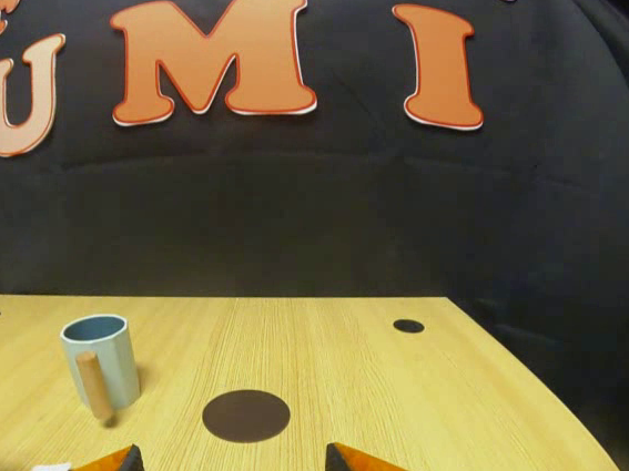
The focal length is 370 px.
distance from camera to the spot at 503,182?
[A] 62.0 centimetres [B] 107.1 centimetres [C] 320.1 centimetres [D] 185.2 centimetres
[A]
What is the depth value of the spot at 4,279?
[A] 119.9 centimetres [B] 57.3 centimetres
[B]
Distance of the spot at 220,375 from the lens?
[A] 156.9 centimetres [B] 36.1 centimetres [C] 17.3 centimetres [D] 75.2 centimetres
[B]
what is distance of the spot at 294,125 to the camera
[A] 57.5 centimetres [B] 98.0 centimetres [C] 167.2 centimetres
[A]
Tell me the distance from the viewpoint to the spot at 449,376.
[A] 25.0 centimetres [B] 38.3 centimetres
[B]
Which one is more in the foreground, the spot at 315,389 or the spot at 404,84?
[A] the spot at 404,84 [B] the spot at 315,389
[B]
